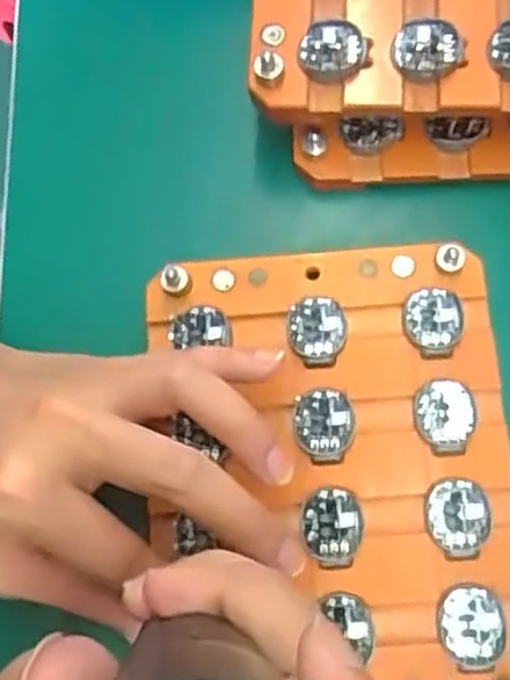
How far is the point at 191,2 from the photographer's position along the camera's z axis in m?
0.47

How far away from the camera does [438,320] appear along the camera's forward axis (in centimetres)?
30.7

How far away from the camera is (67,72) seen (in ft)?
1.95

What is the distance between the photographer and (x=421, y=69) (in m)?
0.29

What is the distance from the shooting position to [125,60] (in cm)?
55.3

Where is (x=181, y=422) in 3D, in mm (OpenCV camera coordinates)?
(-24, 27, 250)

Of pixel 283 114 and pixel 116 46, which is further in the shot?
pixel 116 46

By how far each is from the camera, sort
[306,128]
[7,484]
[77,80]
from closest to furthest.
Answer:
1. [7,484]
2. [306,128]
3. [77,80]

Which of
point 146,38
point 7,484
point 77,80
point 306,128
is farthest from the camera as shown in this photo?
point 77,80

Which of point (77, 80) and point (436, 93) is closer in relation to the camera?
point (436, 93)

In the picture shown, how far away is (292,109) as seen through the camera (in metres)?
0.30

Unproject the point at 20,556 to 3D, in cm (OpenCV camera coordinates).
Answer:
(-8.6, 7.8, 28.3)

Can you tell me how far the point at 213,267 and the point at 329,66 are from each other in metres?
0.10

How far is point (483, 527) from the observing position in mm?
289

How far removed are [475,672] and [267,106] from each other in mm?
236

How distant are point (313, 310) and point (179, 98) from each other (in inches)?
11.86

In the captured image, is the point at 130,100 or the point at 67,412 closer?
the point at 67,412

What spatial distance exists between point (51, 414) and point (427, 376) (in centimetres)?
14.9

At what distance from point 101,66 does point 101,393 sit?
0.40 metres

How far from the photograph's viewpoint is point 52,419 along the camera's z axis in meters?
0.26

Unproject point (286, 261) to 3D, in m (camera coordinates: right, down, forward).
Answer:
(0.014, -0.035, 0.320)

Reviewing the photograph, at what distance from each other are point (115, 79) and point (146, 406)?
395 mm

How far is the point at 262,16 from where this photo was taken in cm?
30.4
